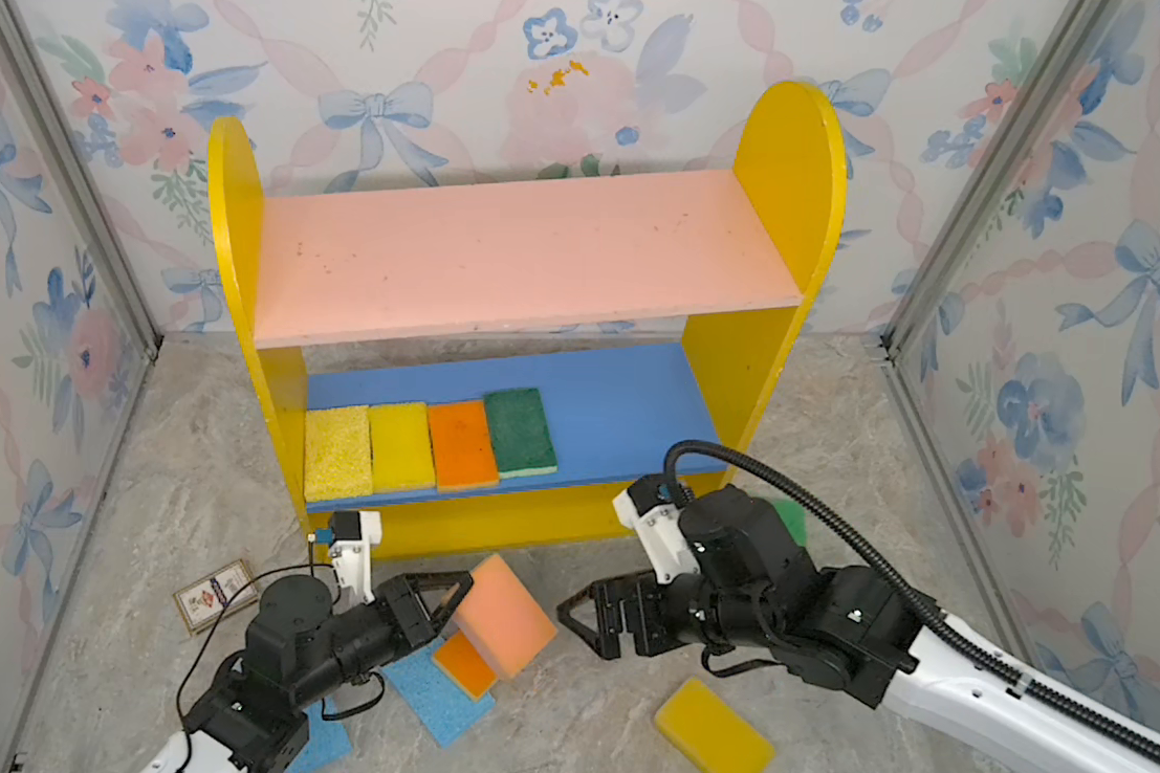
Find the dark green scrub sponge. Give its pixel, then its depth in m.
(522, 447), 0.898 m
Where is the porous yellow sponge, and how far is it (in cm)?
(337, 441), 90.8 cm
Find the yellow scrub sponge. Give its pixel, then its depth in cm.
(400, 444), 90.1 cm
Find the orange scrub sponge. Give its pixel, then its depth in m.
(462, 444), 0.908 m
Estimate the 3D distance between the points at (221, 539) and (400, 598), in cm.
40.7
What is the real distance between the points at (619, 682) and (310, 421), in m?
0.467
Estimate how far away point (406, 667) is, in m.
0.885
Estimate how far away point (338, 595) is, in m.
0.723
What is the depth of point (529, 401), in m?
0.945
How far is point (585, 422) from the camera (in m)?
0.942
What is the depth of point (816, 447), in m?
1.105
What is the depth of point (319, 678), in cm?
66.0
